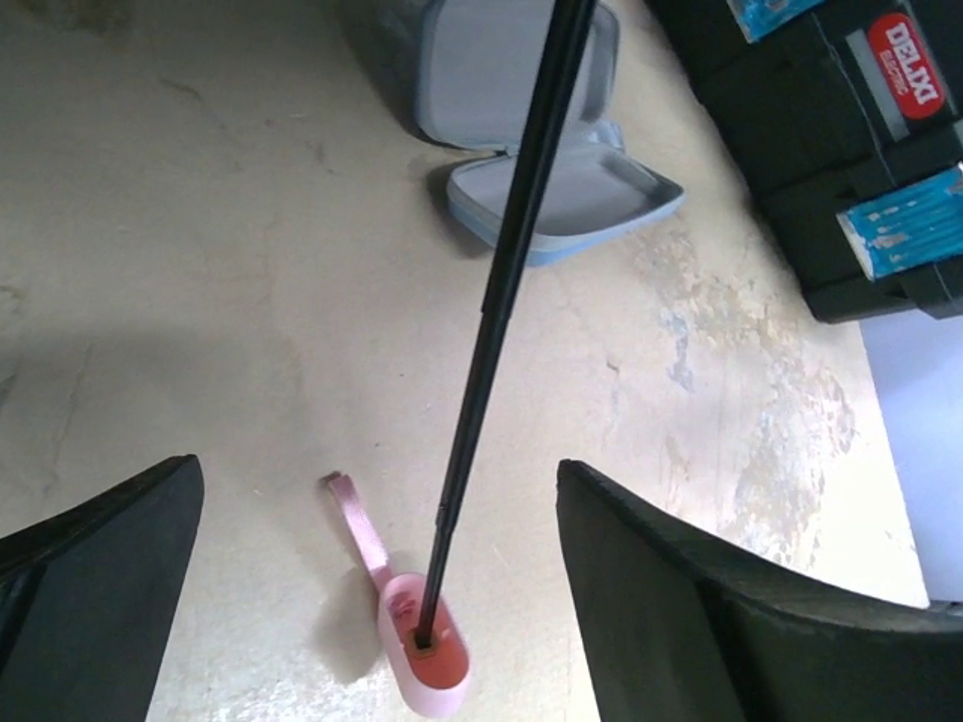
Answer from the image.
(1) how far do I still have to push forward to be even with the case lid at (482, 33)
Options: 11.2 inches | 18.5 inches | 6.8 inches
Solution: 11.2 inches
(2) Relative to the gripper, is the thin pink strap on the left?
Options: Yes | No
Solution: Yes
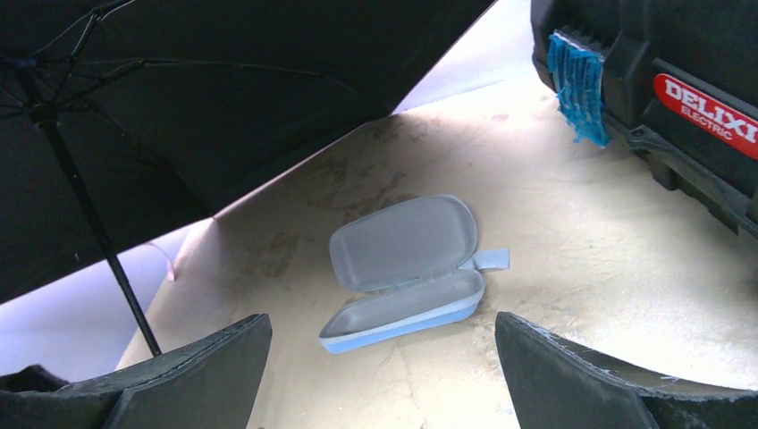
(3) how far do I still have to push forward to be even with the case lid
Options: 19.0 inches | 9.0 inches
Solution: 9.0 inches
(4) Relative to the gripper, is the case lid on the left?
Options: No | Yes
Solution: No
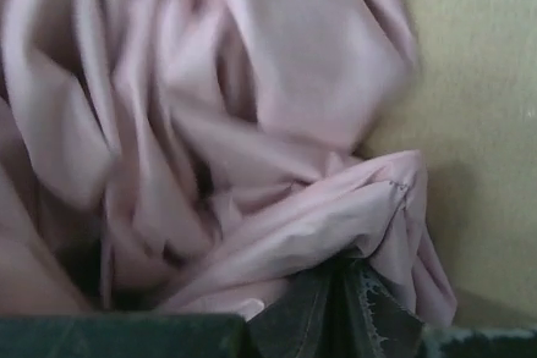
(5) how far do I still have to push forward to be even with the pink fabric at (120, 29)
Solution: 1.0 inches
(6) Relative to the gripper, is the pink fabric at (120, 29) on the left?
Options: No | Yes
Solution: Yes
